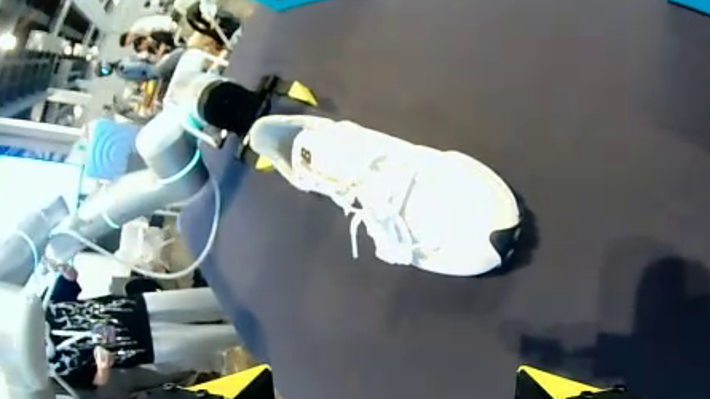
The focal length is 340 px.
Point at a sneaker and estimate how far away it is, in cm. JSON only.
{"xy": [398, 193], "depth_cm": 25.0}
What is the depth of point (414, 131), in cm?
34.4
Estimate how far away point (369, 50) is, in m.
0.400
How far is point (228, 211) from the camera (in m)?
0.623
